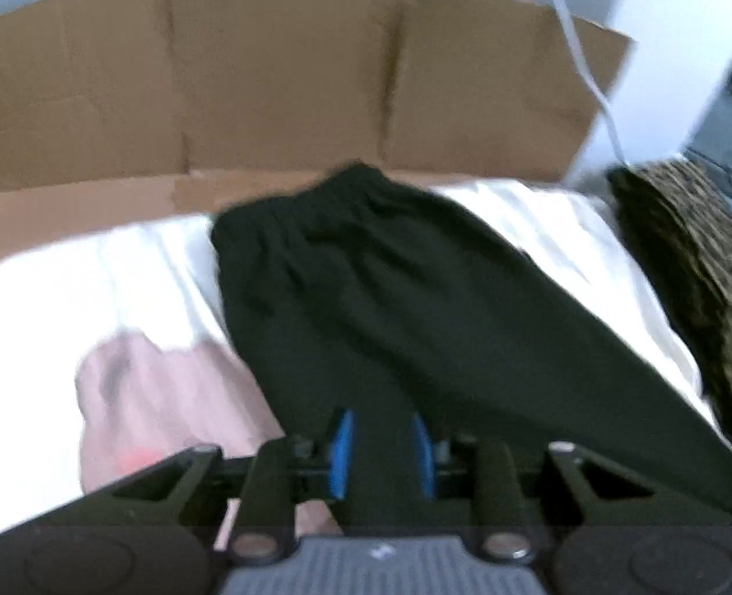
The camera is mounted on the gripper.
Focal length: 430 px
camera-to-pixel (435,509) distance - 9 inches
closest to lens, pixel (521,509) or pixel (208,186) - pixel (521,509)
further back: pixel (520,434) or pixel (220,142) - pixel (220,142)
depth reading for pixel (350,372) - 11 inches
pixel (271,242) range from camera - 13 inches
